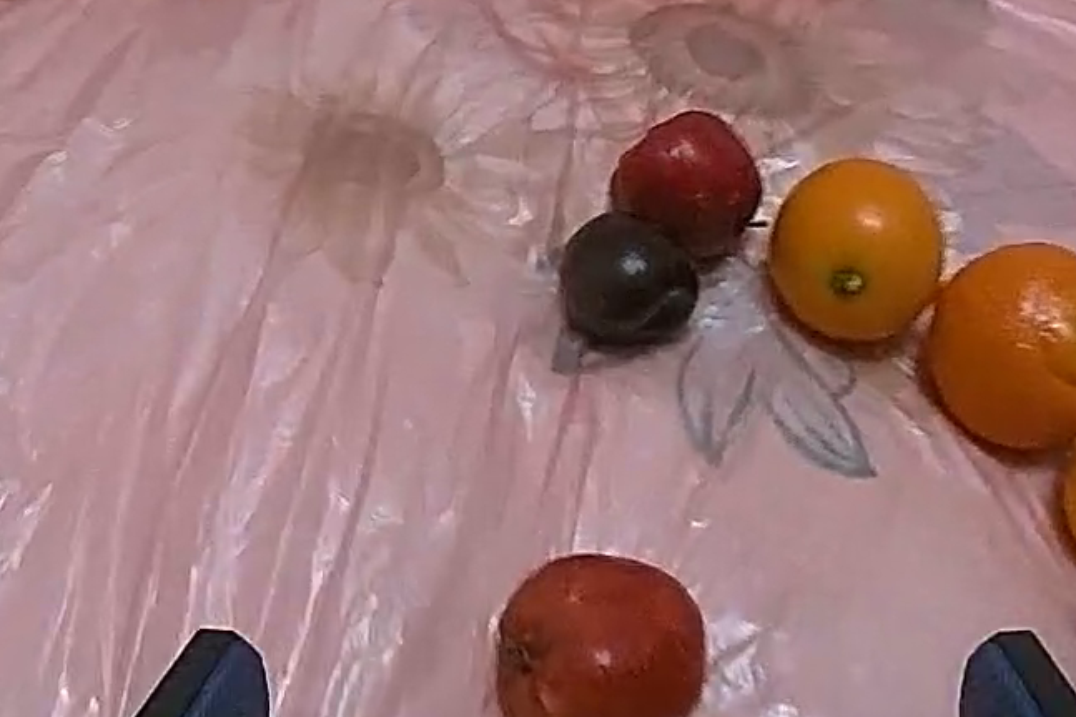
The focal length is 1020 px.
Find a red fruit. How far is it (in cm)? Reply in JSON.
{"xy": [601, 657], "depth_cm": 14.6}
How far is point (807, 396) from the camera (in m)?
0.209
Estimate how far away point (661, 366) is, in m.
0.207
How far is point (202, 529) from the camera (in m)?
0.166
